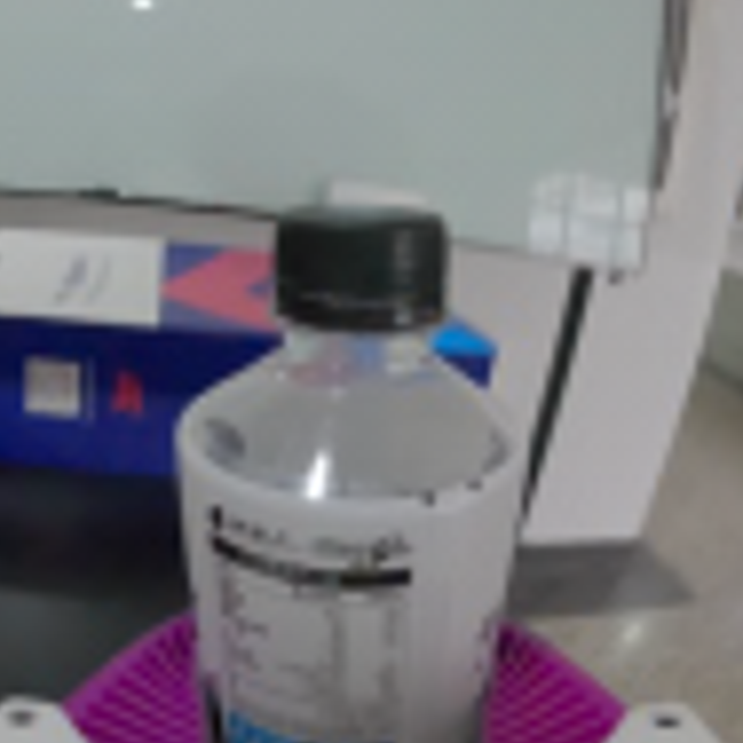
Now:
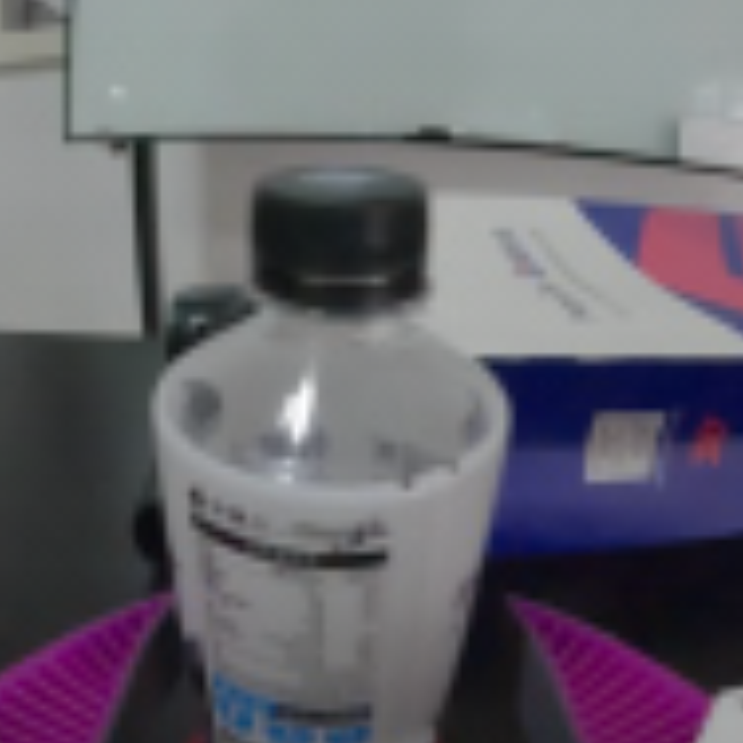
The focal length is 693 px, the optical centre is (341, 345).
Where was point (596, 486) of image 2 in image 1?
[40, 412]
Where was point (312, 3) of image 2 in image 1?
[33, 81]
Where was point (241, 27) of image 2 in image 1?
out of view
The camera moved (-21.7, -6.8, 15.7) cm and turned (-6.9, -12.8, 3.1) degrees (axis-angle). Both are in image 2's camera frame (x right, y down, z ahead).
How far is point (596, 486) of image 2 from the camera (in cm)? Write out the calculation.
Match in image 1: (40, 412)
Lens distortion: too large to triangulate
Depth by eye ≈ 30.5 cm
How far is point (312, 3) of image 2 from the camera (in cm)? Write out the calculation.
Match in image 1: (33, 81)
Lens distortion: too large to triangulate
Depth by eye ≈ 68.7 cm
